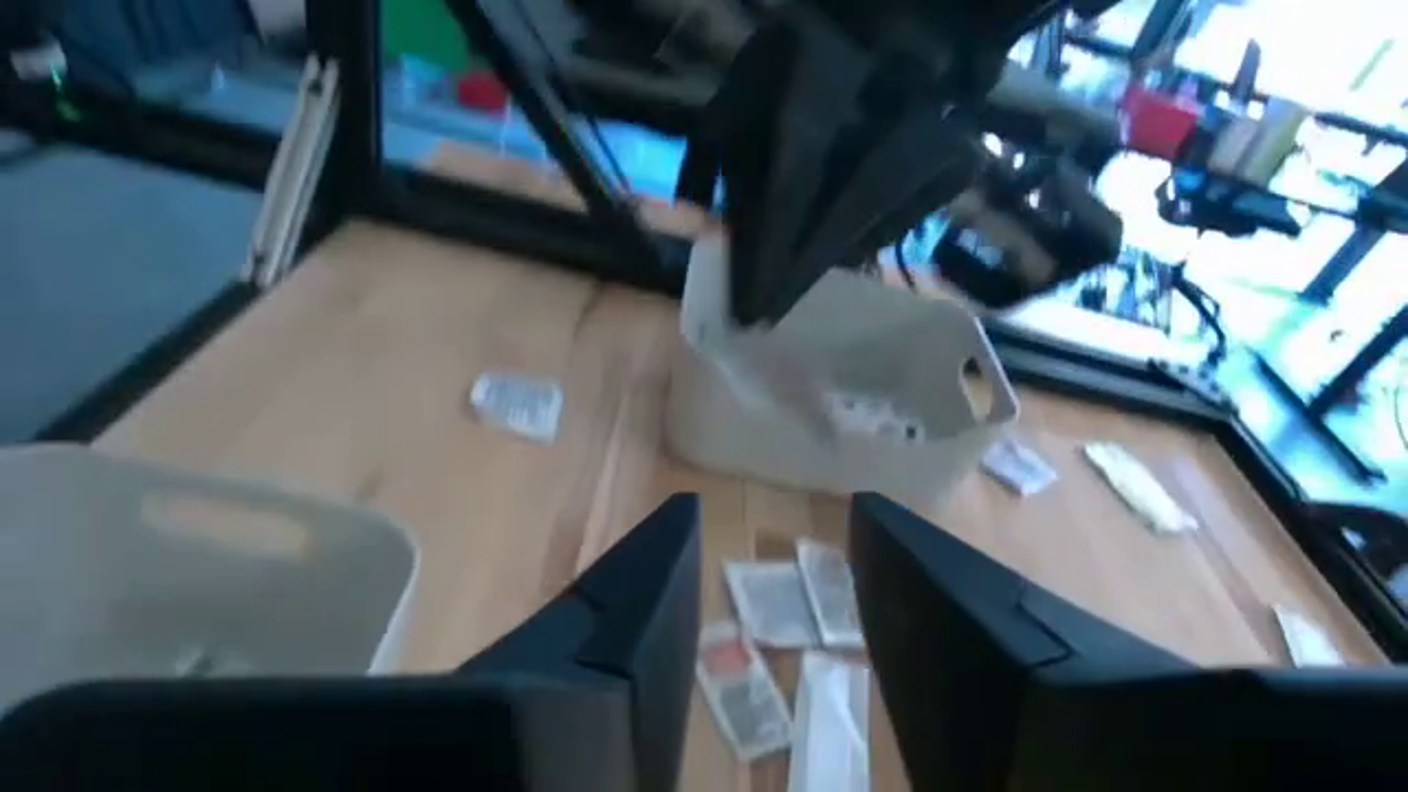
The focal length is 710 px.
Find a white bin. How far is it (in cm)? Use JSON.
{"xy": [876, 342], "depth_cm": 50.6}
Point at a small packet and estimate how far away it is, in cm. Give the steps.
Location: (731, 669)
Edges: (708, 705), (769, 675)
Span in pixels = √((769 - 708)² + (705 - 675)²) = 68 px
Real span ≈ 3.1 cm
Distance = focal length · real span / span in pixels = 710 · 3.1 / 68 = 32.4 cm
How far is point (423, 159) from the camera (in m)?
0.589
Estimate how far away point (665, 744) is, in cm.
7.4
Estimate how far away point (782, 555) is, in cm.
37.7
